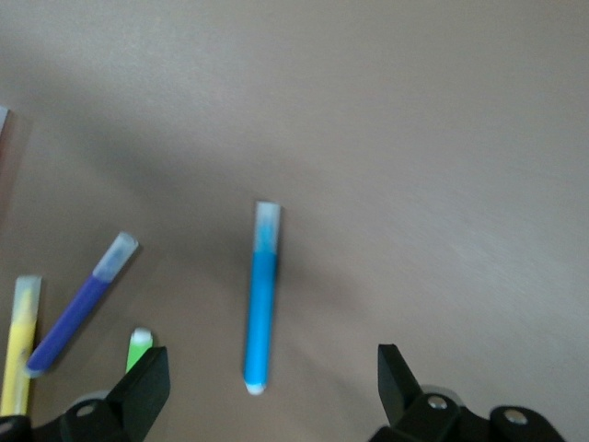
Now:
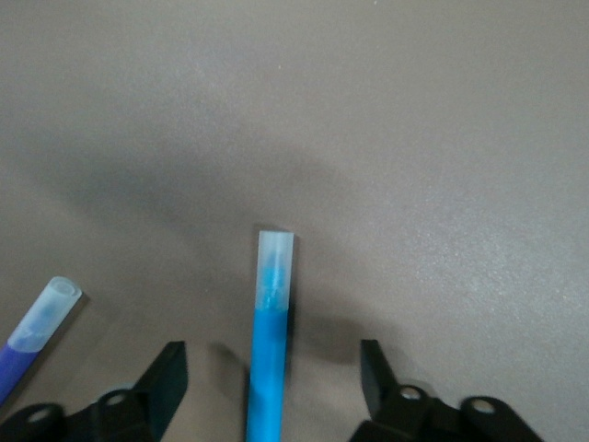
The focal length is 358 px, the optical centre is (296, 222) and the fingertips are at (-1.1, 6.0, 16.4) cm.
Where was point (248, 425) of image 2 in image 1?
[248, 345]
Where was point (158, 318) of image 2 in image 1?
[189, 262]
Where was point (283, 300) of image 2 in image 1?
[273, 249]
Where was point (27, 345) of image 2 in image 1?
[104, 277]
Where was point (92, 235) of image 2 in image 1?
[138, 201]
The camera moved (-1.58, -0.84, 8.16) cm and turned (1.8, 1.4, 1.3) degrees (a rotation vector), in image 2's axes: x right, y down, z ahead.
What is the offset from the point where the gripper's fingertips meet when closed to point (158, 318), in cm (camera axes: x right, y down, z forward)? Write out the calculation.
Same point in image 1: (189, 262)
Lens distortion: small
Corrected for the turn = (189, 262) rotated by (-1.8, -1.4, -1.3) degrees = (180, 276)
Parallax in y = 276 - 318 = -42 px
Pixels from centre = 276 - 222 = 54 px
Depth = (focal length * move down - pixels from centre * move ahead) / parallax = (358 * (-0.84) - 54 * 8.16) / (-42) = (-300.72 - 440.64) / (-42) = -741.36 / (-42) = 17.7 cm
Right of the camera = (x - centre x) * depth / focal length = (158 - 296) * 17.7 / 358 = -6.8 cm
Down from the camera = (y - centre y) * depth / focal length = (318 - 222) * 17.7 / 358 = 4.7 cm
From the fingertips = (right, down, depth) - fingertips = (-6.8, 4.7, 17.7) - (-1.1, 6.0, 16.4) = (-5.7, -1.3, 1.3) cm
Is that point where the fingertips would close? no
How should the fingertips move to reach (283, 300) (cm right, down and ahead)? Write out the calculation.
Same point in image 1: (273, 249)
Lens distortion: small
Corrected for the turn = (273, 249) rotated by (-1.8, -1.4, -1.3) degrees = (265, 261)
Parallax in y = 261 - 300 = -39 px
Pixels from centre = 261 - 222 = 39 px
Depth = (focal length * move down - pixels from centre * move ahead) / parallax = (358 * (-0.84) - 39 * 8.16) / (-39) = (-300.72 - 318.24) / (-39) = -618.96 / (-39) = 15.9 cm
Right of the camera = (x - centre x) * depth / focal length = (283 - 296) * 15.9 / 358 = -0.6 cm
Down from the camera = (y - centre y) * depth / focal length = (300 - 222) * 15.9 / 358 = 3.5 cm
From the fingertips = (right, down, depth) - fingertips = (-0.6, 3.5, 15.9) - (-1.1, 6.0, 16.4) = (0.5, -2.5, -0.5) cm
Is that point where the fingertips would close? no
